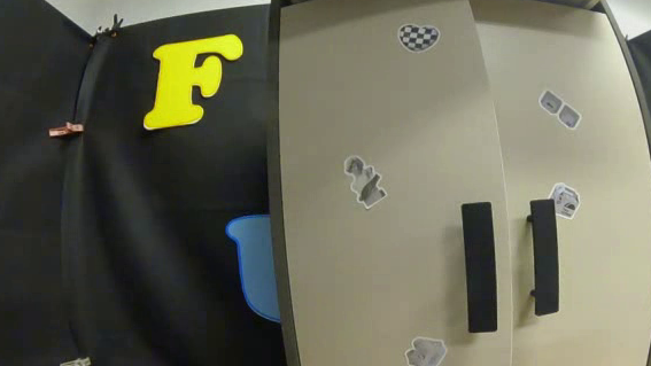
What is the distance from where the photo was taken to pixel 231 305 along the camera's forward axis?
86.3 cm

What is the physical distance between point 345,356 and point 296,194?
8.89 inches

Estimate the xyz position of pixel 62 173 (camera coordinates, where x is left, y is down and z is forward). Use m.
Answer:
(0.719, -0.048, 0.813)

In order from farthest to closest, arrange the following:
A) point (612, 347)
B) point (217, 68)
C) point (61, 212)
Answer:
1. point (217, 68)
2. point (61, 212)
3. point (612, 347)

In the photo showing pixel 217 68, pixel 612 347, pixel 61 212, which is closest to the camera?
pixel 612 347

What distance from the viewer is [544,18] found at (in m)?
0.402

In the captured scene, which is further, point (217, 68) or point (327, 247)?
point (217, 68)

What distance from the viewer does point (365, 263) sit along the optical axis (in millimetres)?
397

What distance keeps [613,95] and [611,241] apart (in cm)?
22.3

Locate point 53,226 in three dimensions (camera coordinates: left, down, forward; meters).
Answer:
(0.716, 0.104, 0.759)

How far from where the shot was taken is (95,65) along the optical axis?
935 millimetres

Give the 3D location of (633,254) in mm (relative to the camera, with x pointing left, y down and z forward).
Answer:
(-387, 94, 336)

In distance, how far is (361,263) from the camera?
1.306 ft

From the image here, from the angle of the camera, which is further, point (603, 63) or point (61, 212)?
point (61, 212)

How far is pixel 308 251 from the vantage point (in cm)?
41.5

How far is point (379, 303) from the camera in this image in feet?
1.268

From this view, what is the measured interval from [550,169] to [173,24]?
1149 millimetres

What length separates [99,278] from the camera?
2.696ft

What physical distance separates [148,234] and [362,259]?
692 mm

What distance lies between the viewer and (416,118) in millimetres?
403

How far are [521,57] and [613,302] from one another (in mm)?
378
